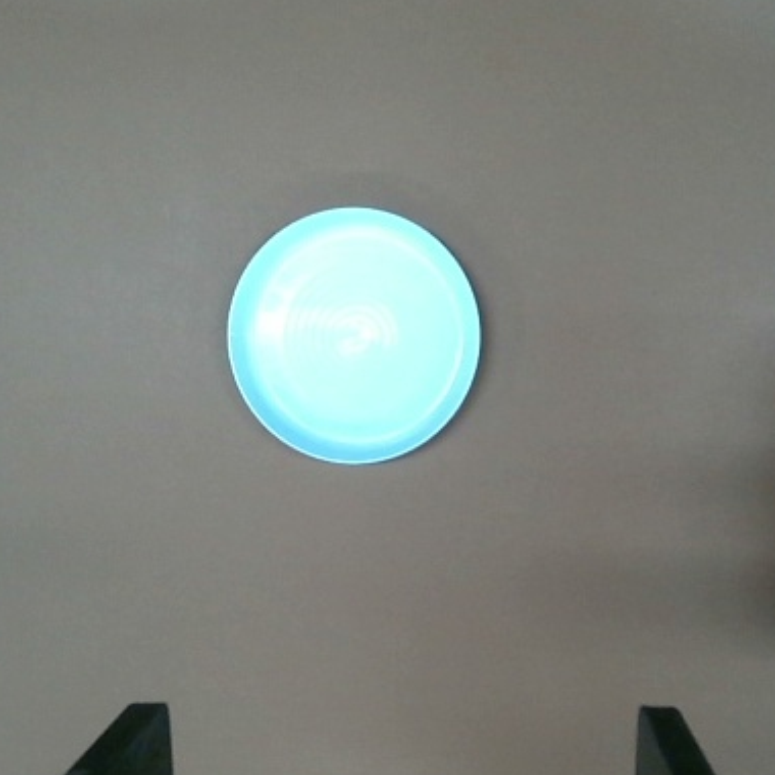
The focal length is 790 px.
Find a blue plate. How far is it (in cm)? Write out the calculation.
Location: (353, 311)
Endpoints: (298, 223), (411, 450)
Apparent span = √((411 - 298)² + (450 - 223)²) = 254 px
Physical span ≈ 18.4 cm
Depth = focal length · physical span / apparent span = 790 · 18.4 / 254 = 57.2 cm
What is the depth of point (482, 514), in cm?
60.1
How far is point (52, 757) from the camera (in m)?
0.632
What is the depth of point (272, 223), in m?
0.588
